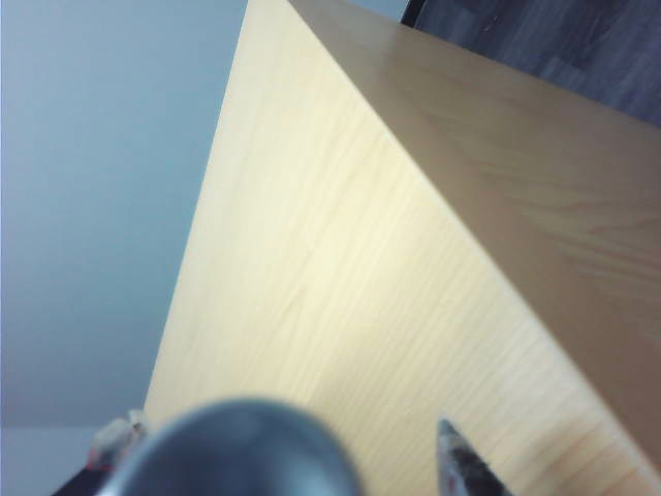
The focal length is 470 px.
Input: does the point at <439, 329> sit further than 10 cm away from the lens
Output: yes
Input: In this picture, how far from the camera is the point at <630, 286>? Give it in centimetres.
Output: 14.5
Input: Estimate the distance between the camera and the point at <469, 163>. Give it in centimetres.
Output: 18.6
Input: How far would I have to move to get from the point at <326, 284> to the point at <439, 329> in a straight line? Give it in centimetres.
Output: 8.3
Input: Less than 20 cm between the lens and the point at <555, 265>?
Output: yes
